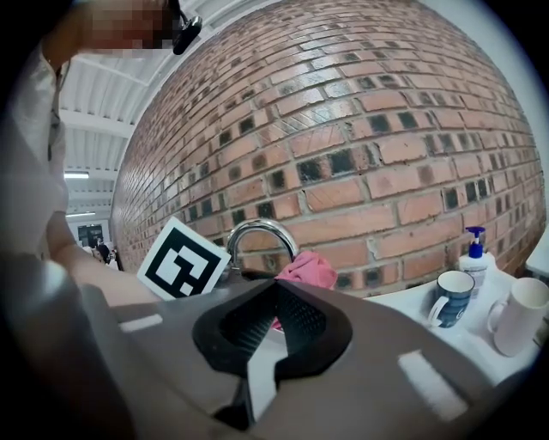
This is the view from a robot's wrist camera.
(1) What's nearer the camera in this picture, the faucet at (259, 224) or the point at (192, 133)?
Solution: The faucet at (259, 224).
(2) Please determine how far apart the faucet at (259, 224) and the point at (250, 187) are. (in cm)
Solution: Approx. 13 centimetres.
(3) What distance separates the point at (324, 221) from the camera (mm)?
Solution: Approx. 249 millimetres.
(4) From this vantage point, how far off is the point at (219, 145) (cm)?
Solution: Approx. 34 centimetres.
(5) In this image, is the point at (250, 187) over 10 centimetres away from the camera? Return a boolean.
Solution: True
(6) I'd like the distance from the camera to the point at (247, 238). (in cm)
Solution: Approx. 32 centimetres.
